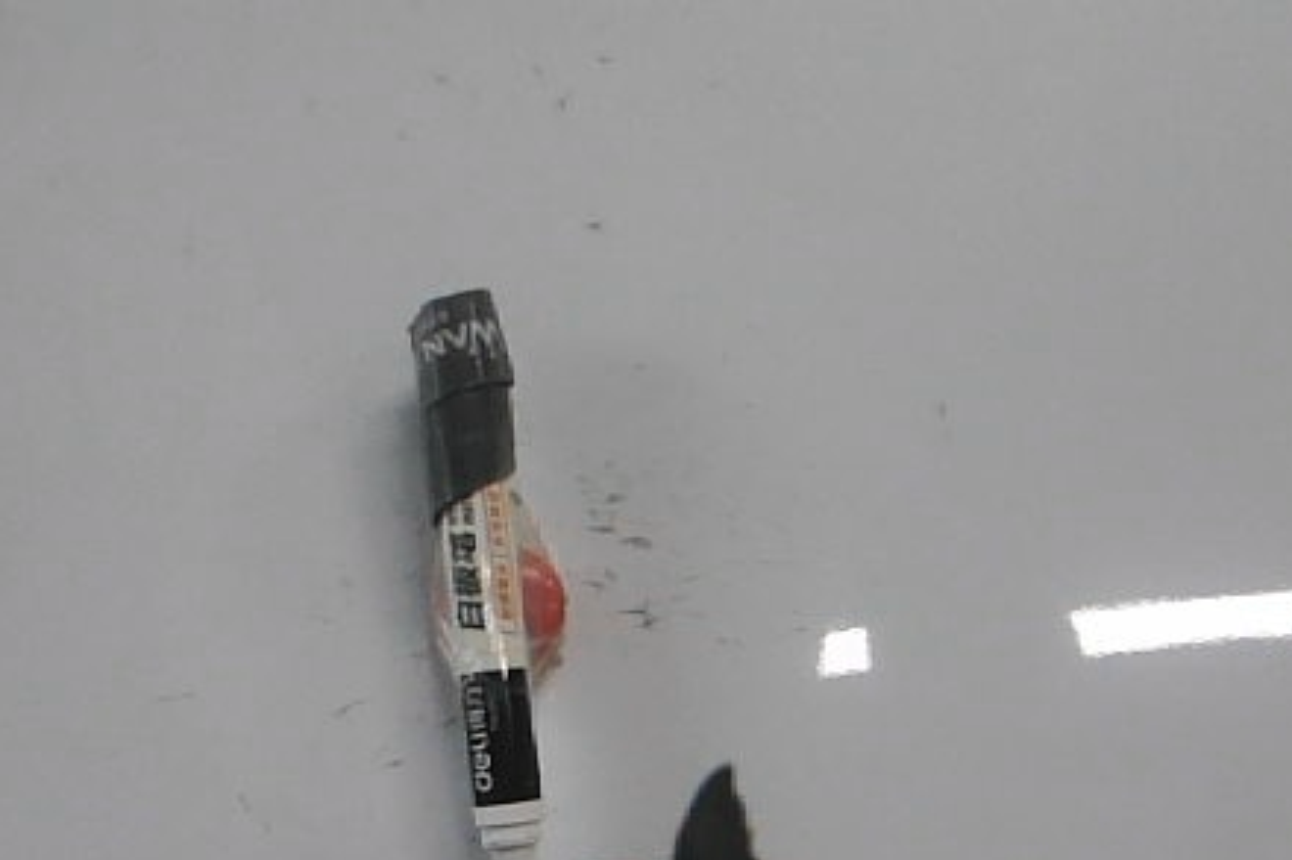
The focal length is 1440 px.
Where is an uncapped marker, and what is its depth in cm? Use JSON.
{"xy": [485, 658], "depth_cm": 30.2}
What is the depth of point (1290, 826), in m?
0.32
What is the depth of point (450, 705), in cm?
32.9
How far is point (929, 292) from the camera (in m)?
0.33
